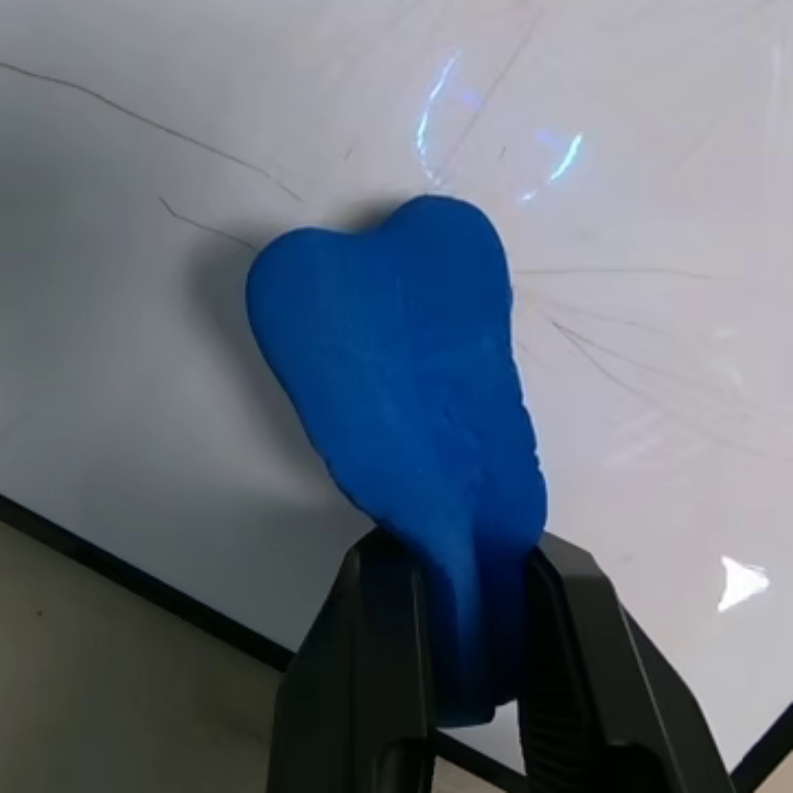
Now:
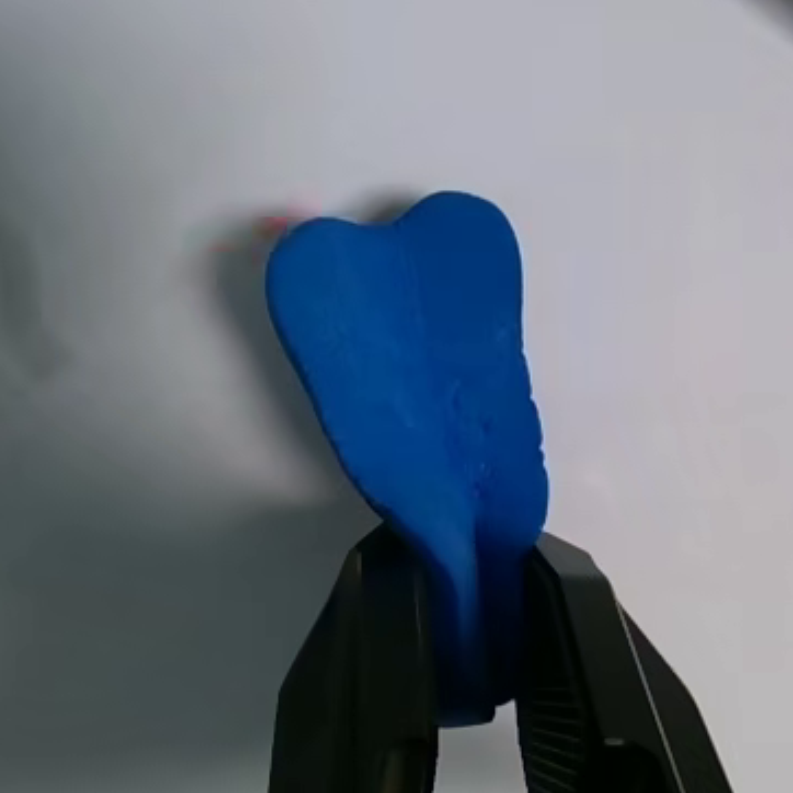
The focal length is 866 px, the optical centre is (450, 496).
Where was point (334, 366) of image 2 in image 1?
moved
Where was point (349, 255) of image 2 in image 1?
moved
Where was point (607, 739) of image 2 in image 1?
on the gripper
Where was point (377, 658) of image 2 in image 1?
on the gripper
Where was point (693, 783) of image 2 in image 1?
on the gripper
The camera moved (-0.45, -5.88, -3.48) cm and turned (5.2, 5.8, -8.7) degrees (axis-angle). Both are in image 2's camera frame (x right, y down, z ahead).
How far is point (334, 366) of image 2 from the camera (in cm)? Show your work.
Match in image 1: it moved, so can't triangulate
Depth by eye ≈ 10.7 cm
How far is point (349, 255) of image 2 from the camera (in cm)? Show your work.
Match in image 1: it moved, so can't triangulate
Depth by eye ≈ 10.9 cm
